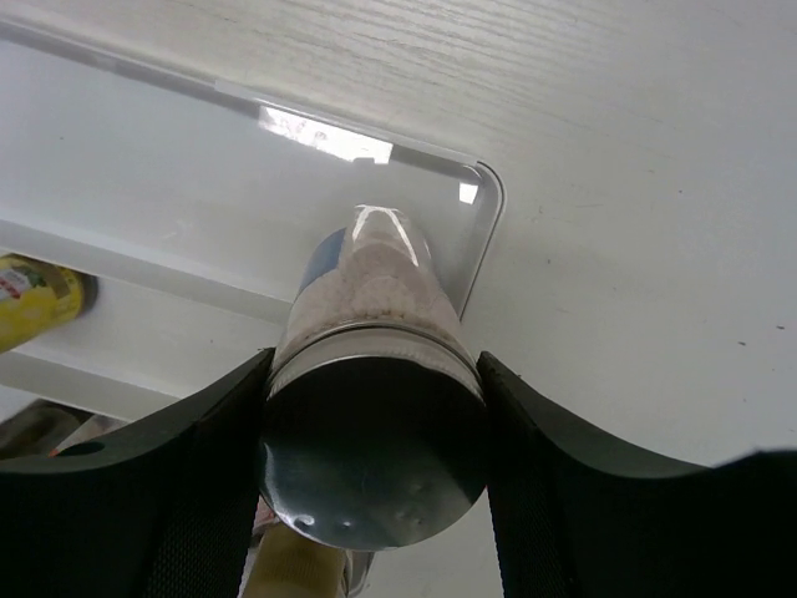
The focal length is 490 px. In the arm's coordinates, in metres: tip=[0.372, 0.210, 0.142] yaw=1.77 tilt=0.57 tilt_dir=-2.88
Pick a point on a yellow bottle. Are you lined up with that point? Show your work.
Yellow bottle: pixel (42, 295)
Where the gripper would land: (378, 360)
Offset right in the image ≈ -0.170 m
Offset up in the image ≈ -0.009 m, after correcting for the viewing angle (in raw pixels, the point is above the landing spot)
Image right, in the arm's axes = (cos(yaw), sin(yaw)) = (cos(1.77), sin(1.77)) = (-0.198, 0.980)
Image up, in the arm's axes = (-sin(yaw), cos(yaw)) = (-0.980, -0.198)
Move = offset right × image right + offset up × image up = -0.170 × (-0.198, 0.980) + (-0.009) × (-0.980, -0.198) = (0.042, -0.165) m
Target = tip + move = (0.372, 0.210) + (0.042, -0.165) = (0.414, 0.045) m
Distance to move = √(0.042² + (-0.165)²) = 0.170 m
Lined up (within 0.02 m)? 0.170 ≥ 0.02, so no
